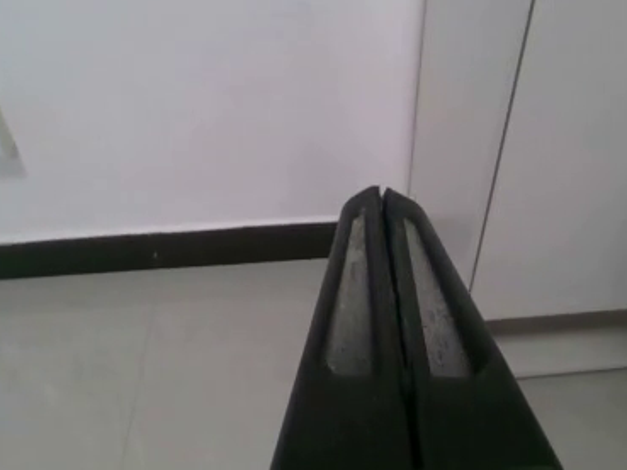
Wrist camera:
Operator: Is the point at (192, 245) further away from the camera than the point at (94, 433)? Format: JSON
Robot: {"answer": true}
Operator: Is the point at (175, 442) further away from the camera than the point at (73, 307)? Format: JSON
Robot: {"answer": false}
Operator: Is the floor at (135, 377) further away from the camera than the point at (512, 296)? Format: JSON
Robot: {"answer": true}
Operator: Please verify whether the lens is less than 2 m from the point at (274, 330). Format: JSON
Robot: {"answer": true}
